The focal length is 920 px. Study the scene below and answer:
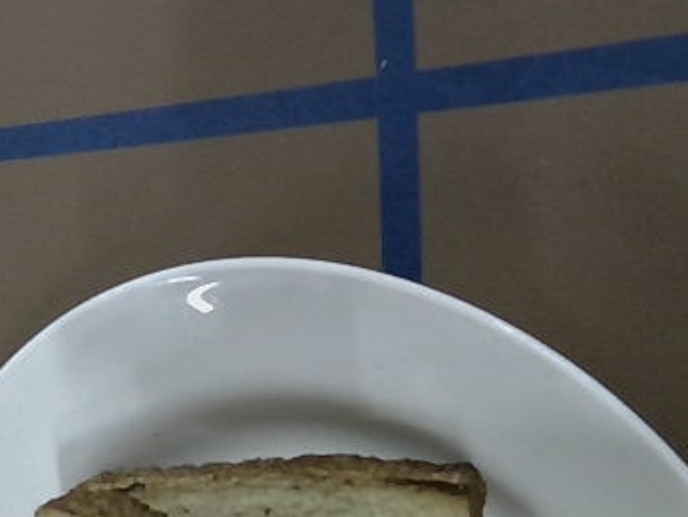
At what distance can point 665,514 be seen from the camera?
6.92 inches

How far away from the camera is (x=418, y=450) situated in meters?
0.206

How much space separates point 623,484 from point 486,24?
0.351ft

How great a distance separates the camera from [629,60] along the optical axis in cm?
20.9

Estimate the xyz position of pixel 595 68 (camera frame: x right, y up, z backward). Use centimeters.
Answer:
(5.5, 4.1, -21.1)

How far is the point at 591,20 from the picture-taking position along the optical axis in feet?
0.695

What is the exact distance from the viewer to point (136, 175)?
0.826ft

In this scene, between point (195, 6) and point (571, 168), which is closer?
point (571, 168)

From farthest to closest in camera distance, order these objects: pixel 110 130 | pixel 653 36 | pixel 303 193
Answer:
pixel 110 130
pixel 303 193
pixel 653 36

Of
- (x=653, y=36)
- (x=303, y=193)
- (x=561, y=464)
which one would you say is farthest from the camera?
(x=303, y=193)

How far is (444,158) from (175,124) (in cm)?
7.4

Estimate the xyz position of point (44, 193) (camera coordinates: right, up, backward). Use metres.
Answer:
(-0.087, 0.019, -0.262)

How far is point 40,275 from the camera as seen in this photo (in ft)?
0.862

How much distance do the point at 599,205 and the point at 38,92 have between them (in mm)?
158

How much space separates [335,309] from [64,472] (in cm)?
9.1

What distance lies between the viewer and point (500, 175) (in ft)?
0.714

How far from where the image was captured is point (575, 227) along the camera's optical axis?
21.2cm

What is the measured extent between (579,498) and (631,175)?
0.071 metres

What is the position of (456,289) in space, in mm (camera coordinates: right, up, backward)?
(26, -7, -221)

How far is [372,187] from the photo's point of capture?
0.228 m

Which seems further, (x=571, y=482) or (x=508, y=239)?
(x=508, y=239)

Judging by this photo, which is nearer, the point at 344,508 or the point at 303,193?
the point at 344,508

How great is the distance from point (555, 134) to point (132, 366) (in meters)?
0.112
